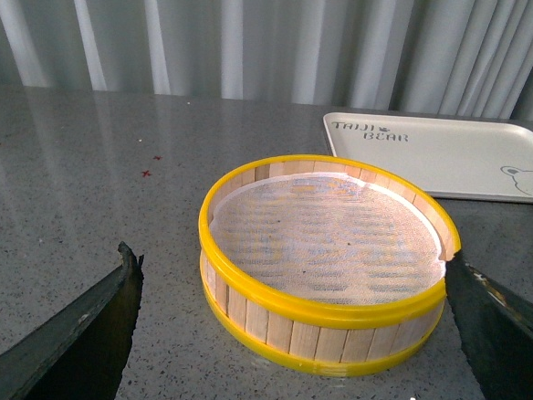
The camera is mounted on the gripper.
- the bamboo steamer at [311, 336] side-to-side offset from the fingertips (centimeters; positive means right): 2.6
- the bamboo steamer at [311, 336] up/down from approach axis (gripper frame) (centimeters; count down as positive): 12.7
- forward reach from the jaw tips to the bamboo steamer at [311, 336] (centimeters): 8.0
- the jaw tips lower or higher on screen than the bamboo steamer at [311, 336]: higher
